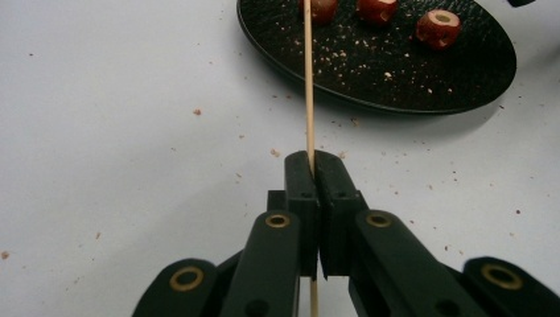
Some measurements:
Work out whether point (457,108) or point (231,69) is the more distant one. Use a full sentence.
Between point (457,108) and point (231,69), the greater distance from the camera belongs to point (231,69).
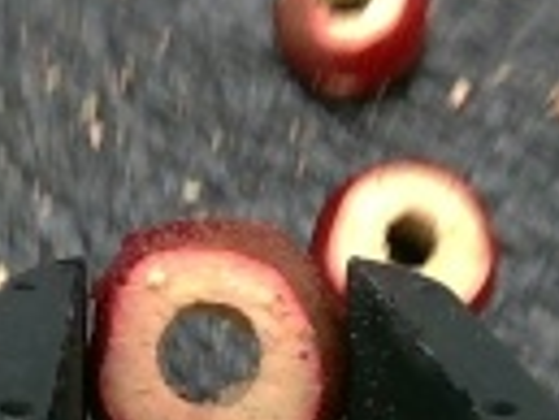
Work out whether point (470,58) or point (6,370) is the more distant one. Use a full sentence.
Between point (470,58) and point (6,370), the greater distance from the camera belongs to point (470,58).
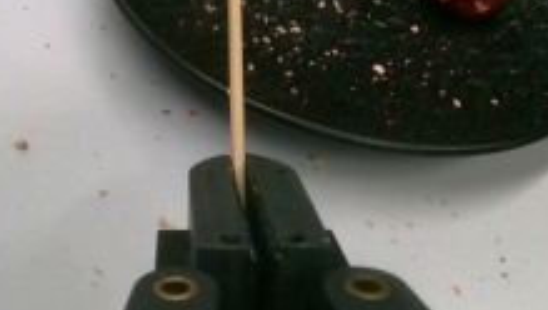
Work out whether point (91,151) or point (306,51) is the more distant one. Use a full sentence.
Between point (91,151) and point (306,51), the greater distance from the camera belongs to point (306,51).
